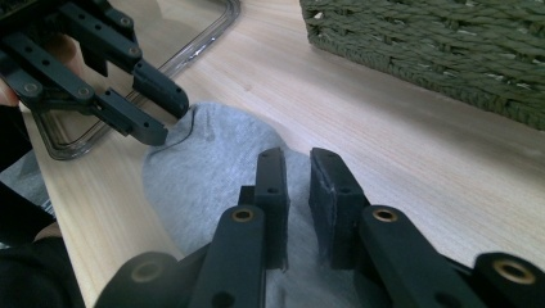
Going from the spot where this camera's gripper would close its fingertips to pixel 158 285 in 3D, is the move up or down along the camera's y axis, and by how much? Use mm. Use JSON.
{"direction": "down", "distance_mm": 19}

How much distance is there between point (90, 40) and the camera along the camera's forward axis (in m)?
0.167

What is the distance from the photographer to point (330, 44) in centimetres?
17.4

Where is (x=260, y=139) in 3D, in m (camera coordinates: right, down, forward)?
(-0.006, -0.007, 0.149)

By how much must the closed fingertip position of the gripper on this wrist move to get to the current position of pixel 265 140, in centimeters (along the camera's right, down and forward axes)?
(-1.2, -1.3, 3.5)

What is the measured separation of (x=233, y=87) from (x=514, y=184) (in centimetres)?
16.1

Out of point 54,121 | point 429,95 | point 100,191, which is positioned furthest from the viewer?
point 54,121

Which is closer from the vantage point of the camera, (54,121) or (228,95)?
(228,95)

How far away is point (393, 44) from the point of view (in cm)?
13.9

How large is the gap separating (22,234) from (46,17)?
394 millimetres

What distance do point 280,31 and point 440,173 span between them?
0.151 meters

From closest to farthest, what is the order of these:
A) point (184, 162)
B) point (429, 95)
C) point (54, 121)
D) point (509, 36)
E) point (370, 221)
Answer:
point (370, 221) < point (509, 36) < point (429, 95) < point (184, 162) < point (54, 121)

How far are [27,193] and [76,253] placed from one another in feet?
4.812

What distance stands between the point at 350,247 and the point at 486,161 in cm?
8.3

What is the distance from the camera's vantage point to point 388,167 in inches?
5.09

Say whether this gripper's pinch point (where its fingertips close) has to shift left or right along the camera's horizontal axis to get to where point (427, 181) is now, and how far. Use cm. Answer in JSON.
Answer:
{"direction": "right", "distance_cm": 5.9}

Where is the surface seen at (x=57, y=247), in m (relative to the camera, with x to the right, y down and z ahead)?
(-0.206, 0.090, 0.265)

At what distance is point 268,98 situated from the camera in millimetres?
179

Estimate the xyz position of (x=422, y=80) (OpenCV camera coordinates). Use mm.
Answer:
(76, -37, 141)

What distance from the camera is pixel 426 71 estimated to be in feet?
0.444

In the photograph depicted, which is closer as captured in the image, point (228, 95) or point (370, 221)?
point (370, 221)

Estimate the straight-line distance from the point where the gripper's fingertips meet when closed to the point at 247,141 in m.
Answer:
0.047

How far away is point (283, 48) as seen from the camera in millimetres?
200

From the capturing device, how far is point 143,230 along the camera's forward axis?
0.157 m

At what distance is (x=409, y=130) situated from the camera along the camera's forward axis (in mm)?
135

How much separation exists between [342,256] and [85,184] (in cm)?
18.9

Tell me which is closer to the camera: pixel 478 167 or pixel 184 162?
pixel 478 167
